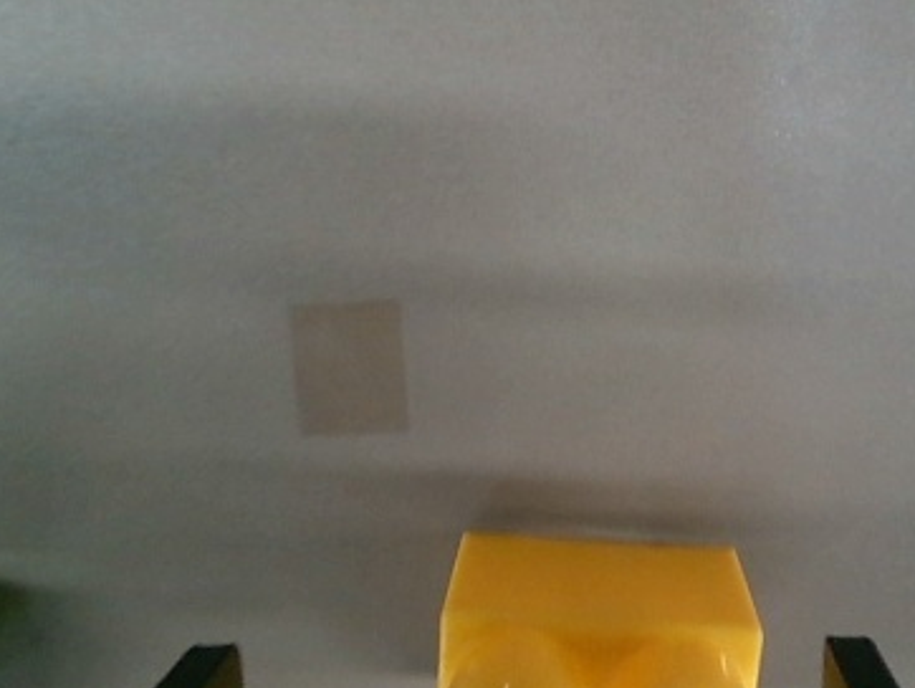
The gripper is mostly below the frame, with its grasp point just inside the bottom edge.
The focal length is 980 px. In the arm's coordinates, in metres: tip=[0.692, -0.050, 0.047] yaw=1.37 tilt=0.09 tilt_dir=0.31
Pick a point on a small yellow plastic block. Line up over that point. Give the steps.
Small yellow plastic block: at (587, 651)
Where the gripper would land: (541, 519)
Error right in the image: about 0.009 m
Error up in the image: about -0.014 m
Image right, in the arm's axes = (cos(yaw), sin(yaw)) = (cos(1.37), sin(1.37)) = (0.199, 0.980)
Image up, in the arm's axes = (-sin(yaw), cos(yaw)) = (-0.980, 0.199)
Move = error right * image right + error up * image up = 0.009 * (0.199, 0.980) + (-0.014) * (-0.980, 0.199) = (0.016, 0.006) m
New position = tip + move = (0.692, -0.050) + (0.016, 0.006) = (0.708, -0.044) m
Length of the move = sqrt(0.016^2 + 0.006^2) = 0.017 m
Lined up before moving (within 0.02 m)? 0.017 < 0.02, so yes
